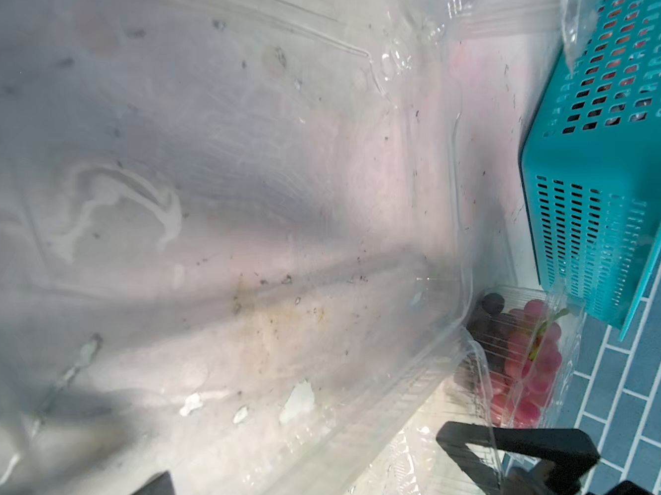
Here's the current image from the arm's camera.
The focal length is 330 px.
Would moving the gripper 0.4 m in its pointing direction leave it still before the teal basket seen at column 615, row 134?
a: Yes
b: No
Answer:
b
Quick one: lateral offset from the jaws to the teal basket?
a: 0.19 m to the left
b: 0.19 m to the right
Answer:
b
